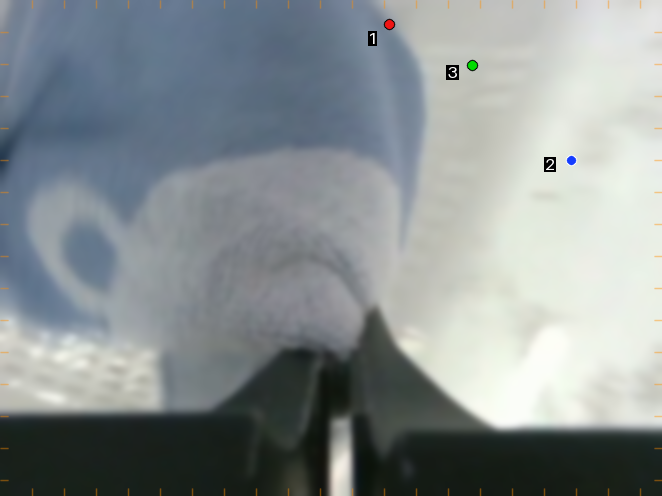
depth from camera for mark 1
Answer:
333 millimetres.
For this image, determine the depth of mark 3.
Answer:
Roughly 349 millimetres from the viewpoint.
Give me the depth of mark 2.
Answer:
Approximately 375 millimetres.
